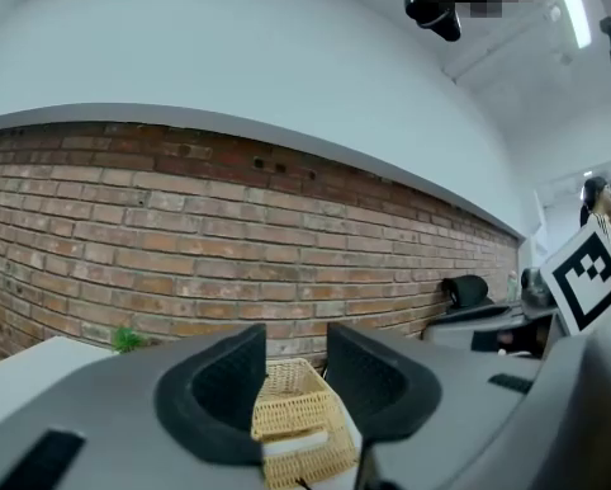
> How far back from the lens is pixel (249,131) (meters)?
0.489 meters.
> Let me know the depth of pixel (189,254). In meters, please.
0.480 meters.
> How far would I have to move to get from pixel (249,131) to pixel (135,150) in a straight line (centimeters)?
37.2 centimeters.
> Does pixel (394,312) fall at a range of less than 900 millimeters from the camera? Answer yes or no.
Yes.
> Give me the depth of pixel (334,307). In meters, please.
0.633 meters.
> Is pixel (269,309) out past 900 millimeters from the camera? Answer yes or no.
No.
